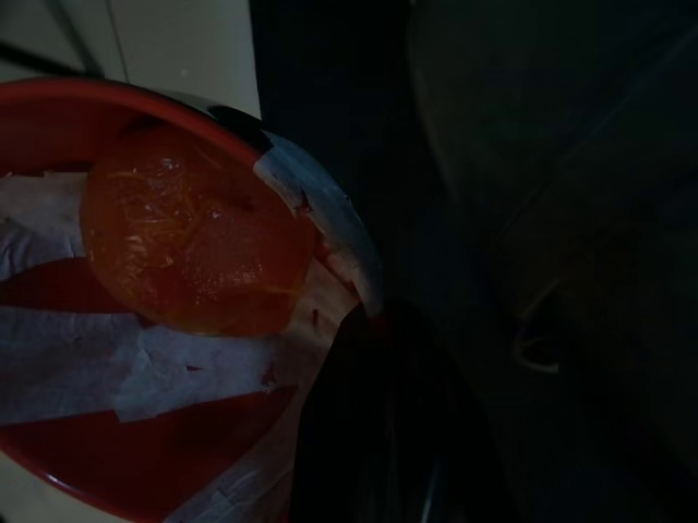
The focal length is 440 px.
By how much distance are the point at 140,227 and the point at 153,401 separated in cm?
6.4

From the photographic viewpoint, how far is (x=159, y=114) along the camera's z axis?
0.07 meters

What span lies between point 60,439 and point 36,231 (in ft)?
0.21

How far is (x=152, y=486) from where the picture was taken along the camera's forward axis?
131 millimetres

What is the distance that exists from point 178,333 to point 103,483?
4.8cm

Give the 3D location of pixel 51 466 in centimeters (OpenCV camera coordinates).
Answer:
(-8.6, 5.9, 12.5)

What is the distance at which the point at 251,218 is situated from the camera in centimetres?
11.6

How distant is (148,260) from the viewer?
123 mm

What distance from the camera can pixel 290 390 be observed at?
0.14 m

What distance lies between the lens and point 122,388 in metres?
0.14

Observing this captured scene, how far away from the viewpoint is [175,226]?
4.63 inches

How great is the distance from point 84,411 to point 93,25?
967 millimetres

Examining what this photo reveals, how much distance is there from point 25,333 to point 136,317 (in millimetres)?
31

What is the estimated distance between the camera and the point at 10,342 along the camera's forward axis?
0.425 feet

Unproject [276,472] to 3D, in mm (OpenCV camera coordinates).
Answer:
(-22, 63, 131)

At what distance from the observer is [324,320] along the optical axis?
0.12m

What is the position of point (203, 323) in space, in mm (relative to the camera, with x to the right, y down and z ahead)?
(-43, 18, 128)
